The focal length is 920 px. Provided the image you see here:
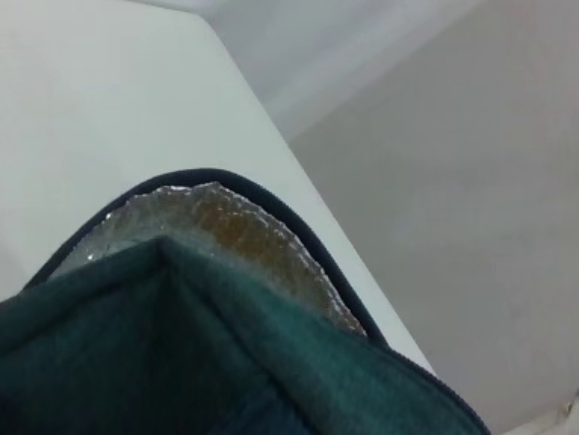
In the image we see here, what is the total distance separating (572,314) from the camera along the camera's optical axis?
5.324 feet

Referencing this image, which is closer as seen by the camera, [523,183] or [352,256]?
[352,256]

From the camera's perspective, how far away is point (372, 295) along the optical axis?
877mm

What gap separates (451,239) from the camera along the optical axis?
1.63m

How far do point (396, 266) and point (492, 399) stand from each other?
11.65 inches

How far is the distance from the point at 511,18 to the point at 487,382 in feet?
2.07

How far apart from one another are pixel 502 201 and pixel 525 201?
36 millimetres

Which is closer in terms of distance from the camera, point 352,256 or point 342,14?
point 352,256

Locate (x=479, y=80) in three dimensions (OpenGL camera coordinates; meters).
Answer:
(0.308, 0.223, -1.559)

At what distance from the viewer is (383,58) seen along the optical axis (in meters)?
1.48

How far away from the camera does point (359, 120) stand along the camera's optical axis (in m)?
1.61

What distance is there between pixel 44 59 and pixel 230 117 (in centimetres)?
24.9

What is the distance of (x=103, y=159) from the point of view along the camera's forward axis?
0.59 meters

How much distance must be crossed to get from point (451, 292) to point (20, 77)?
1203 mm

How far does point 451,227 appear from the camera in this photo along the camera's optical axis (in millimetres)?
1626

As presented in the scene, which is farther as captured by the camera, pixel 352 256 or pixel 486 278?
pixel 486 278

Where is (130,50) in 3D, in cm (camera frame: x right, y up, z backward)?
(-12.3, 13.0, -71.3)

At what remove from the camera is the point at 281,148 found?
0.88 meters

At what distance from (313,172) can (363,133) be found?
0.11 m

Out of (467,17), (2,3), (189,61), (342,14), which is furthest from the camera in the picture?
(467,17)

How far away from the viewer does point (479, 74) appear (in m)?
1.56

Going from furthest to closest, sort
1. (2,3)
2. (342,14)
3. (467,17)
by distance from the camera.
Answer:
1. (467,17)
2. (342,14)
3. (2,3)

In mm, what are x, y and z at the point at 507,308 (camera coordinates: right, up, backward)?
(376, -160, -1642)
